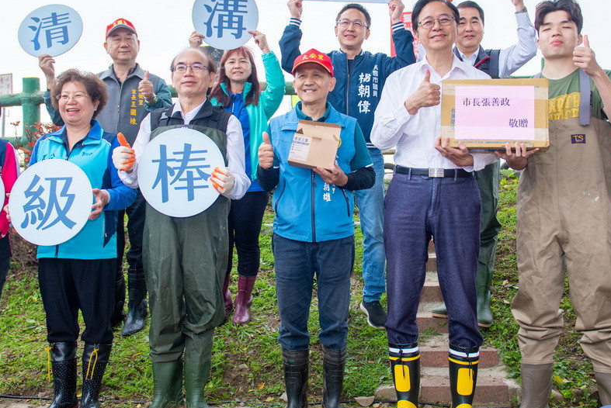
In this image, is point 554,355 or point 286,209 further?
point 554,355

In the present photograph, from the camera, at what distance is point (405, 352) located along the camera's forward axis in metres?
3.27

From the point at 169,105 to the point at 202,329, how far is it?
56.1 inches

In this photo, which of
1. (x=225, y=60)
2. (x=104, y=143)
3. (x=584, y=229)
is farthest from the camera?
(x=225, y=60)

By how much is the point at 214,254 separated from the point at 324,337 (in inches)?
31.1

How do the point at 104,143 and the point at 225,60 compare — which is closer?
the point at 104,143

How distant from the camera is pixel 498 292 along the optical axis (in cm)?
495

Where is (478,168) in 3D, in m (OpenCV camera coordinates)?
(0.95, -0.19, 3.22)

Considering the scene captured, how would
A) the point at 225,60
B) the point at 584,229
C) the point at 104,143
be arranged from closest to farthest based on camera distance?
1. the point at 584,229
2. the point at 104,143
3. the point at 225,60

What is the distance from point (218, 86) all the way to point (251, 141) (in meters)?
0.45

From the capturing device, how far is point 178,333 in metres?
3.56

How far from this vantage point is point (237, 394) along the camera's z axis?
401cm

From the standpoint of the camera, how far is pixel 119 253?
3.87m

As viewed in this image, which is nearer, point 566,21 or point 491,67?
point 566,21

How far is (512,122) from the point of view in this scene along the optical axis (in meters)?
3.02

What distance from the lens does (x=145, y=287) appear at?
479cm

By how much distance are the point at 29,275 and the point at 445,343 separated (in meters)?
4.25

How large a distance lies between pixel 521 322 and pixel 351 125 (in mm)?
1458

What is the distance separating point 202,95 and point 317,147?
2.98 ft

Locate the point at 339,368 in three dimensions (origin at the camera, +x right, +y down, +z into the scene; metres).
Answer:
(0.20, 0.93, 3.47)

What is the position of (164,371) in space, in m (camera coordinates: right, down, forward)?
(-0.80, 0.96, 3.59)

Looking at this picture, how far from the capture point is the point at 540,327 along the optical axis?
3.18 meters

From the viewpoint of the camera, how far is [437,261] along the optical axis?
317 cm
